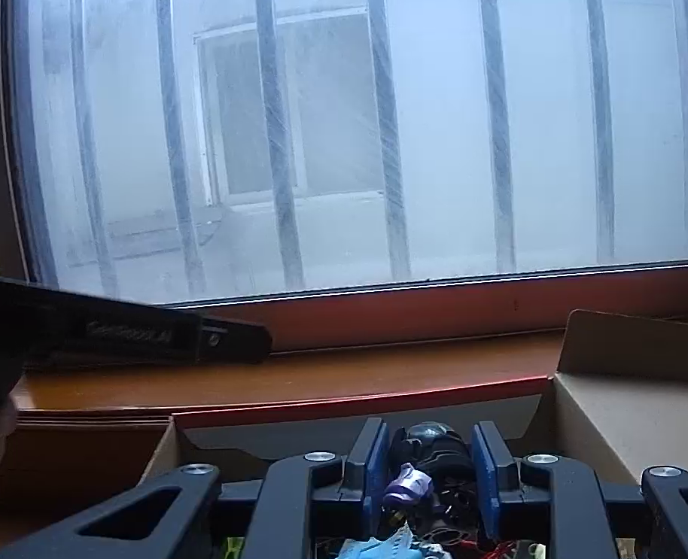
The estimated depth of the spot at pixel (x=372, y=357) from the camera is 45.0 centimetres.
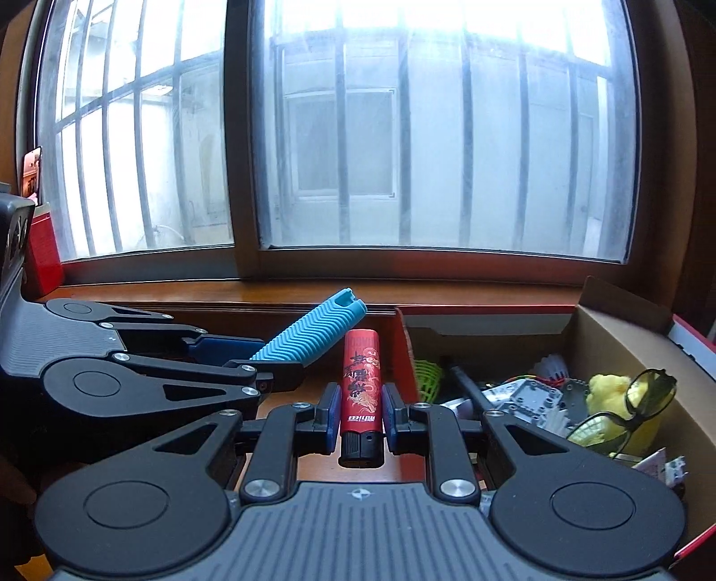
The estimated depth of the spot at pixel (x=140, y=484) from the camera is 4.8 centimetres.
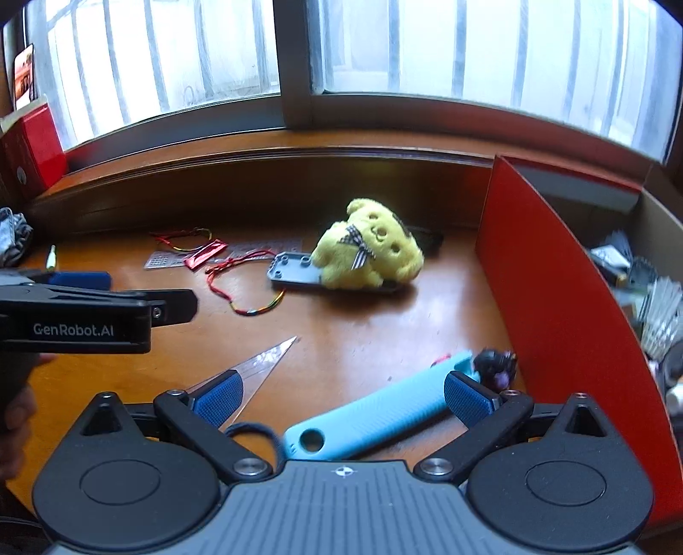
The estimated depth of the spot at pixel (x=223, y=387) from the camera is 10.5 centimetres.
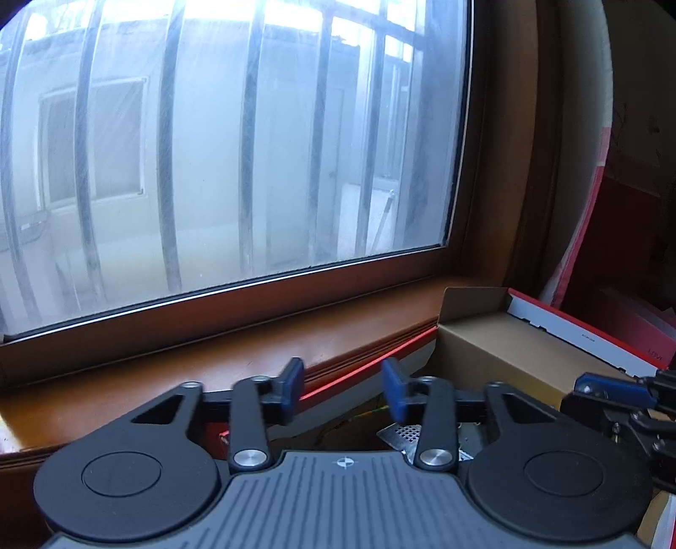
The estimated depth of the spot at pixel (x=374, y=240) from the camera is 61.6 centimetres.
